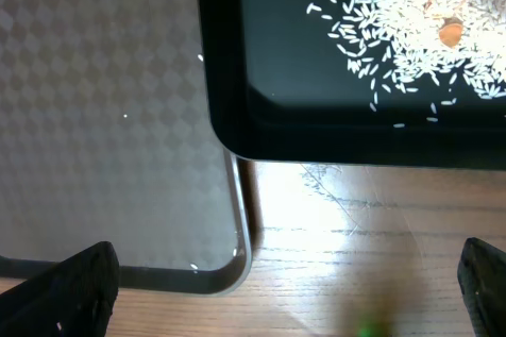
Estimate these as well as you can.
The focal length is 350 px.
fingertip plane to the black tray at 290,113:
14.1 cm
